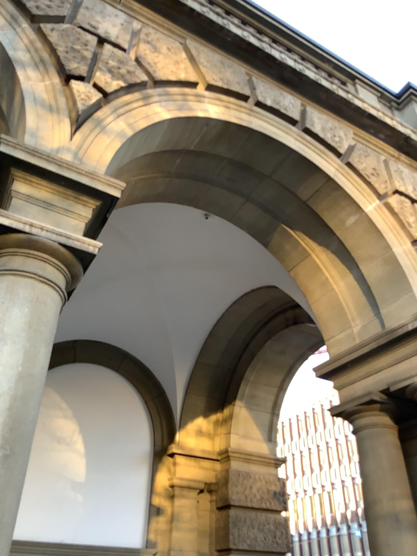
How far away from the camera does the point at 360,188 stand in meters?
3.97

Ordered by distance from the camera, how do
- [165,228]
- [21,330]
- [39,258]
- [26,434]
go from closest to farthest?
[26,434], [21,330], [39,258], [165,228]

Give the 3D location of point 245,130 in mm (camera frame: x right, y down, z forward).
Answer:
(301, -1132, 3668)

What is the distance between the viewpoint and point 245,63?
398 cm

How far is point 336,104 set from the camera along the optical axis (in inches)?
170

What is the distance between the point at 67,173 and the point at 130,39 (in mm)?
1539

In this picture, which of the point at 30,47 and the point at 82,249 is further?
the point at 30,47

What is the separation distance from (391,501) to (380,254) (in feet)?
6.18

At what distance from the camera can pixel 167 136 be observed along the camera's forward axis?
3.36 m

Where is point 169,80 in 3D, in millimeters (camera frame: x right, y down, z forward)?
(-276, -1385, 3320)

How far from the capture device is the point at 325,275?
432 centimetres

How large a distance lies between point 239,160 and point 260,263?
4.30 feet

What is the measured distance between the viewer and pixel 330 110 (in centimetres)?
429

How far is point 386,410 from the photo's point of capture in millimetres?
3641

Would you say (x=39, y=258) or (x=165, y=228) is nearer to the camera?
(x=39, y=258)

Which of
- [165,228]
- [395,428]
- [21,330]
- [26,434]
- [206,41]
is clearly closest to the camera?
[26,434]

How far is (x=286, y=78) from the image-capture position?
4.10 m

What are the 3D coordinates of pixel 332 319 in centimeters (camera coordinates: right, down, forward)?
(116, 44, 429)

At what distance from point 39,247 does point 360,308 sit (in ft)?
9.61

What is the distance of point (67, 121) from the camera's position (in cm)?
257

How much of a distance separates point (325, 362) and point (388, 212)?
1.44 m

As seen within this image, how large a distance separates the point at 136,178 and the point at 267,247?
1654mm

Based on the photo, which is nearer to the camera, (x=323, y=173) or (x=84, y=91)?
(x=84, y=91)
